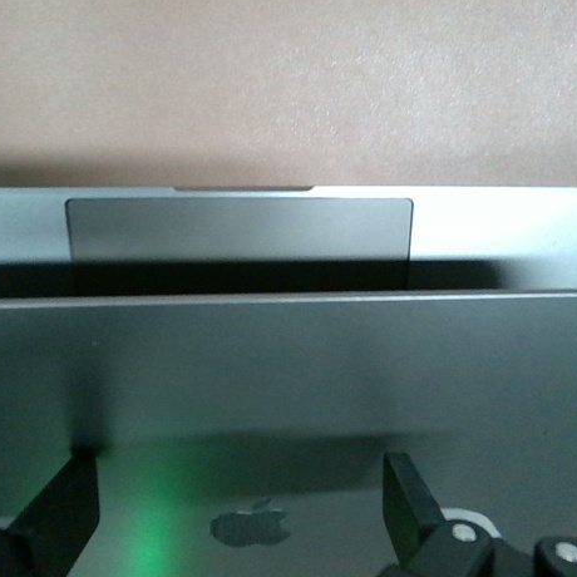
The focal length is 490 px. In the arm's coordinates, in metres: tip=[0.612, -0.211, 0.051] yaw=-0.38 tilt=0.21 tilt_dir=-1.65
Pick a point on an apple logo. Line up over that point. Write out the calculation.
Apple logo: at (252, 526)
Where the gripper would land: (243, 465)
Gap right in the image ≈ 0.002 m
Gap up in the image ≈ -0.024 m
Image right, in the arm's axes = (cos(yaw), sin(yaw)) = (cos(-0.38), sin(-0.38)) = (0.929, -0.371)
Image up, in the arm's axes = (-sin(yaw), cos(yaw)) = (0.371, 0.929)
Move = gap right × image right + gap up × image up = 0.002 × (0.929, -0.371) + (-0.024) × (0.371, 0.929) = (-0.007, -0.023) m
New position = tip + move = (0.612, -0.211) + (-0.007, -0.023) = (0.605, -0.234) m
Distance to move = √((-0.007)² + (-0.023)²) = 0.024 m
Lined up before the move (within 0.02 m)? 0.024 ≥ 0.02, so no
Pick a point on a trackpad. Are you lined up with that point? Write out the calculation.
Trackpad: at (240, 226)
Where the gripper would land: (243, 465)
Gap right in the image ≈ 0.001 m
Gap up in the image ≈ 0.073 m
Image right, in the arm's axes = (cos(yaw), sin(yaw)) = (cos(-0.38), sin(-0.38)) = (0.929, -0.371)
Image up, in the arm's axes = (-sin(yaw), cos(yaw)) = (0.371, 0.929)
Move = gap right × image right + gap up × image up = 0.001 × (0.929, -0.371) + 0.073 × (0.371, 0.929) = (0.028, 0.067) m
New position = tip + move = (0.612, -0.211) + (0.028, 0.067) = (0.640, -0.144) m
Distance to move = √(0.028² + 0.067²) = 0.073 m
Lined up (within 0.02 m)? 0.073 ≥ 0.02, so no
